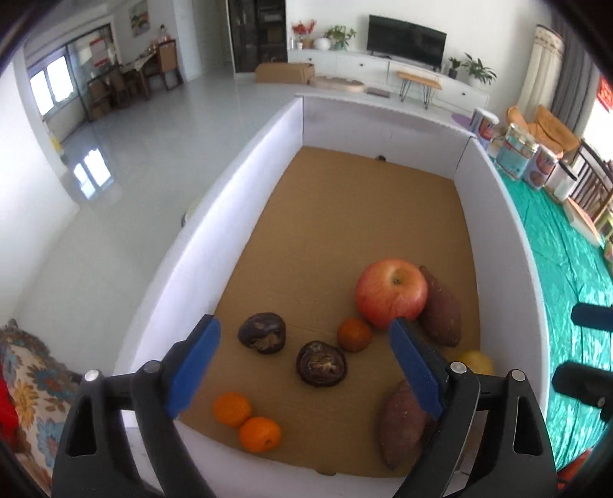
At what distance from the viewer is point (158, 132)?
169.1 centimetres

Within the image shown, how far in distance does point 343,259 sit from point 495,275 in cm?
18.0

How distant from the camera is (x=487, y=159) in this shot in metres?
0.24

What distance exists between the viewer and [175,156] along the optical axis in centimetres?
140.0

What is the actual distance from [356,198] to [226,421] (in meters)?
0.30

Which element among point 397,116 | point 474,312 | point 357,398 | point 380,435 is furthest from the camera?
point 397,116

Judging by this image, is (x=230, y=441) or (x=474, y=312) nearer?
(x=230, y=441)

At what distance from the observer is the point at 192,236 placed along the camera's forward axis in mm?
161

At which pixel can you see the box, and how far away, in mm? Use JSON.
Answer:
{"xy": [245, 199], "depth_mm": 239}

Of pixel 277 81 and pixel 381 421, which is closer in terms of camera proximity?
pixel 381 421

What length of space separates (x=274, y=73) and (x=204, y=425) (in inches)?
113.42

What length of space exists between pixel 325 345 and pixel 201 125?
6.765 feet

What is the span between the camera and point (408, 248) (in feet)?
0.88

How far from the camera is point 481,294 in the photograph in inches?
8.70

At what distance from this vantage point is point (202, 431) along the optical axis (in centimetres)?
15.4

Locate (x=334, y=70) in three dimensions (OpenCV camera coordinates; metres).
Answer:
(0.355, -2.078, 2.090)

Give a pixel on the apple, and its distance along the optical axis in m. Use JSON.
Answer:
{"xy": [390, 293], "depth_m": 0.183}

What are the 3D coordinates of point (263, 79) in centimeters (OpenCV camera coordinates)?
(-45.4, -198.5, 215.3)

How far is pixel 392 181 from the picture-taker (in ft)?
1.11
